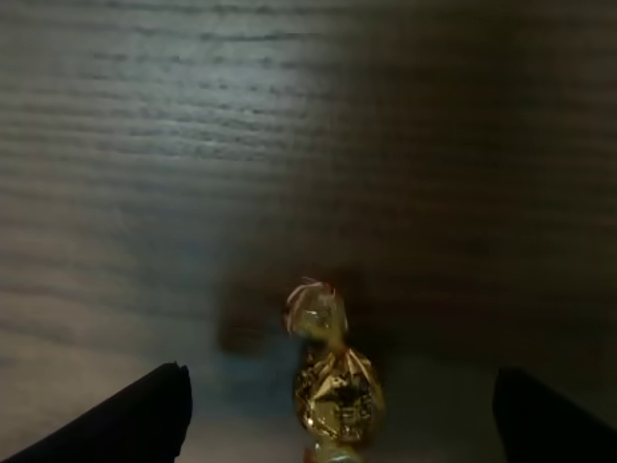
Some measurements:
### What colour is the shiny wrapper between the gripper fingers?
The wrapper is gold.

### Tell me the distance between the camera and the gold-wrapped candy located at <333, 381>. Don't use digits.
Ten centimetres.

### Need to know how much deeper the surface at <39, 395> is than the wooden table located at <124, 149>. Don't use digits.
Two centimetres.

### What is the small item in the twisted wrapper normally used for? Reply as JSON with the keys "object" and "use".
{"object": "wrapped candy", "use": "eating as a sweet treat"}

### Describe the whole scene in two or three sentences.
A single candy in a shiny twisted wrapper lies on a surface with visible wood grain. Two dark gripper fingers reach in from the bottom corners, one on either side of the candy. The picture is dim and slightly blurry, with some light reflecting off the surface at the upper left.

